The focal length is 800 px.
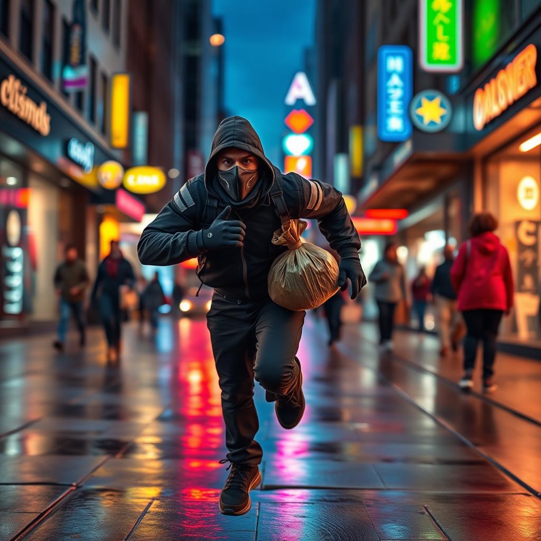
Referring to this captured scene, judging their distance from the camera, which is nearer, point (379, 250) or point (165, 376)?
point (165, 376)

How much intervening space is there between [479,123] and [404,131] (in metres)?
5.65

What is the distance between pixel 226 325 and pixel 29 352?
33.8 ft

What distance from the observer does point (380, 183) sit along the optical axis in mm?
22219

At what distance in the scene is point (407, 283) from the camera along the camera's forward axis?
26.8 m

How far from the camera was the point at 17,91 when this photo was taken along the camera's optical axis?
49.4ft

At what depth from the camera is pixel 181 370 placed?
10.8 m

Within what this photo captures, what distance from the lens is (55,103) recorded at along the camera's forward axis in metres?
18.4

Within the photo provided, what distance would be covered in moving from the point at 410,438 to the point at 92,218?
20.3m

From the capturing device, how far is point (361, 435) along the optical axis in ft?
20.5

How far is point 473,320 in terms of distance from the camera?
8766mm

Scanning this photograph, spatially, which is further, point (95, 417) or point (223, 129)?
point (95, 417)

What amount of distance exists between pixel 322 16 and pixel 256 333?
7558 centimetres

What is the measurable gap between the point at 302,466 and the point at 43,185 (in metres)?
16.7

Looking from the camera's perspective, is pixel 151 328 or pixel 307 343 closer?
pixel 307 343

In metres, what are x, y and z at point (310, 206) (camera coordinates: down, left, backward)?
(-0.32, -0.20, -4.04)

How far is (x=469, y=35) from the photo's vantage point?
16547 mm

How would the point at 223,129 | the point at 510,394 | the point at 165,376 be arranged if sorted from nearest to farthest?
the point at 223,129
the point at 510,394
the point at 165,376

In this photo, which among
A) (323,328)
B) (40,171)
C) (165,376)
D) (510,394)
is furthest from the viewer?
(323,328)

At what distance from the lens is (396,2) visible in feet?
85.1

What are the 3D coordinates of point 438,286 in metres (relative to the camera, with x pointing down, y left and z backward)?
(0.26, -2.71, -12.92)

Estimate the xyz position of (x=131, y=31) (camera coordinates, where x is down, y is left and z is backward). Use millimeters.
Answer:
(-10382, 6036, -34875)

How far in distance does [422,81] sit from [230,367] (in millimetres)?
18353
